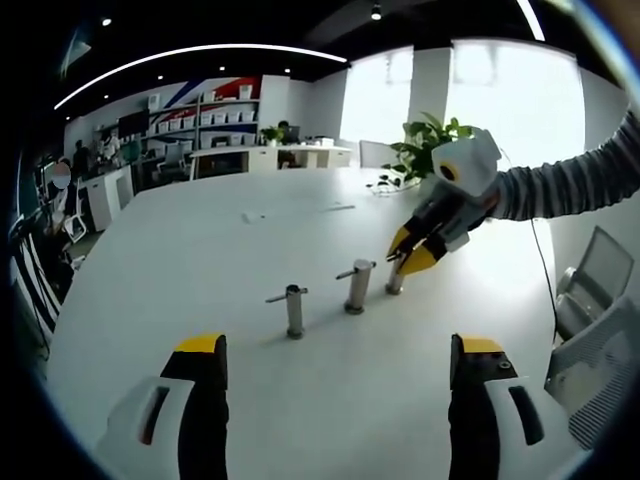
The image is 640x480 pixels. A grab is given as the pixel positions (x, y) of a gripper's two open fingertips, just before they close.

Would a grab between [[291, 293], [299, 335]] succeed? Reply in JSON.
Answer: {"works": true}

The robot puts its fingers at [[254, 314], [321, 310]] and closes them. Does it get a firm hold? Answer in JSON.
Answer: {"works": true}

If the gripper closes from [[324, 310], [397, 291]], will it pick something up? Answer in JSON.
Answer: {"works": false, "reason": "slips"}

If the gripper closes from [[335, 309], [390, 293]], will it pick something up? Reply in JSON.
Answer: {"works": false, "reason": "slips"}

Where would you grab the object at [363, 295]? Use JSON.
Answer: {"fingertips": [[316, 296], [386, 280]]}

